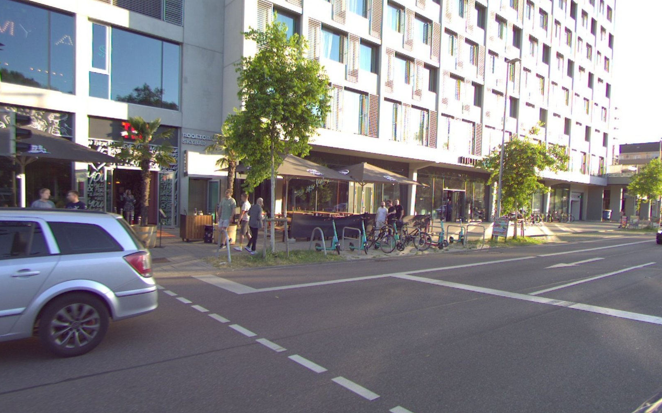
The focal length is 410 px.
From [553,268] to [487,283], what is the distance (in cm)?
373

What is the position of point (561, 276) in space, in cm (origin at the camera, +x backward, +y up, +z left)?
(-1004, -162, -553)

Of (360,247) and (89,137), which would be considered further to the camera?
(89,137)

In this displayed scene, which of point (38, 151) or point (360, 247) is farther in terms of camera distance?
point (360, 247)

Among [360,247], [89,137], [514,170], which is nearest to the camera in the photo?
[360,247]

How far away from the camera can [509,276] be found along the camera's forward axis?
32.1 feet

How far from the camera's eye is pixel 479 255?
564 inches

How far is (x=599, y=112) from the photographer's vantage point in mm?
48418

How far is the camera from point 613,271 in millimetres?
10896

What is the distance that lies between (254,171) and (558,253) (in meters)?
11.6

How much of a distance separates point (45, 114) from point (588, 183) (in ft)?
185

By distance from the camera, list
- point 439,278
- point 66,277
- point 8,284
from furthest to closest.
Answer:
point 439,278 > point 66,277 > point 8,284

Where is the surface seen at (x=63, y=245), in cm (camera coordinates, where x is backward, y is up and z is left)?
(-403, -39, 273)

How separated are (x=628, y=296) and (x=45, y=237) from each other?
908 centimetres

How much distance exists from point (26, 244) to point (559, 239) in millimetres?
24042

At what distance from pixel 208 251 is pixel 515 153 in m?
15.1

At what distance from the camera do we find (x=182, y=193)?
1847 centimetres

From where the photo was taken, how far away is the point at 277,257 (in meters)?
11.6

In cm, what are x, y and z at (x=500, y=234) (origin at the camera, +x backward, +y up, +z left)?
(-2029, -133, -826)

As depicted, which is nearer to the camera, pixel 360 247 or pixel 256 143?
pixel 256 143

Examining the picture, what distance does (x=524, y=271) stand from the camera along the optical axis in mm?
10697

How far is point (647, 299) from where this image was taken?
7394 mm

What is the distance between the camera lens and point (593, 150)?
46563 mm
